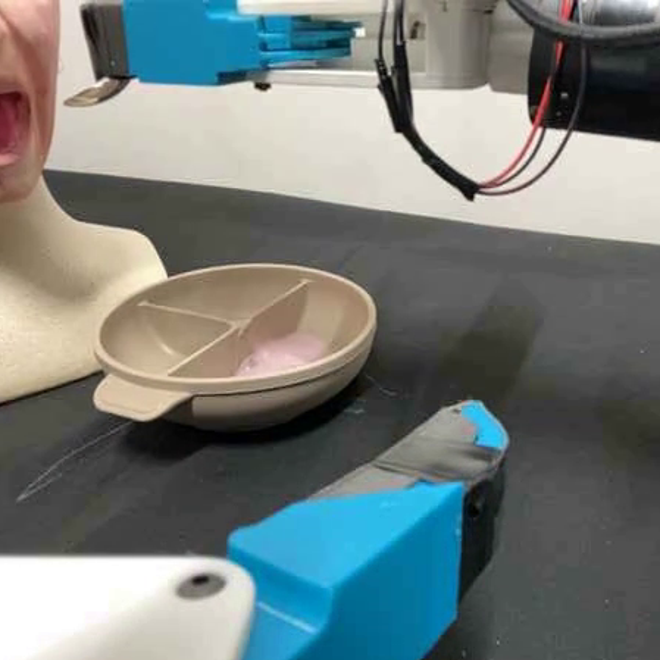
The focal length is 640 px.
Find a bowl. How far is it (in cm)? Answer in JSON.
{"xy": [140, 354], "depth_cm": 42.3}
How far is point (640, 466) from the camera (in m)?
0.359
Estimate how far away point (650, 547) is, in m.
0.313
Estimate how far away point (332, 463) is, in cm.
36.2
